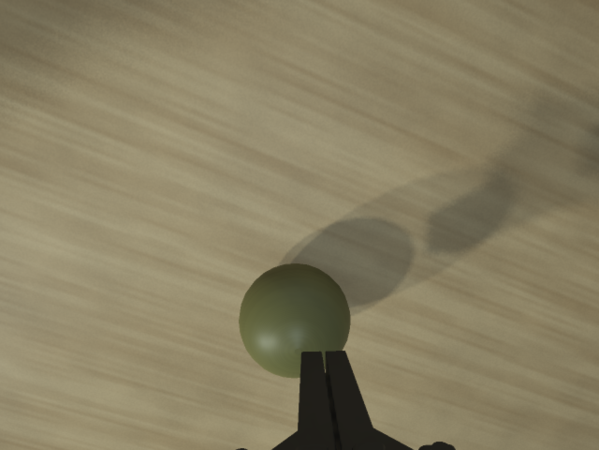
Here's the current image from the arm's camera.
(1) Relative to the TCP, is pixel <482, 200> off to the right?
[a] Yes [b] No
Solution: a
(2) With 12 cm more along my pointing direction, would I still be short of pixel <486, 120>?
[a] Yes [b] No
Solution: b
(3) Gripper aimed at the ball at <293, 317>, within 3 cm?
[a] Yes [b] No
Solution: a
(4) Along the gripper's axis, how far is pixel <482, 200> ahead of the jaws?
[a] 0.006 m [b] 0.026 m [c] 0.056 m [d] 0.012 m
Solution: c
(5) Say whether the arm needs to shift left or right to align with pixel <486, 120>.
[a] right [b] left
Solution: a
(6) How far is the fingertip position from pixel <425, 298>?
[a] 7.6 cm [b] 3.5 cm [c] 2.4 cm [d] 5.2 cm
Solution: a
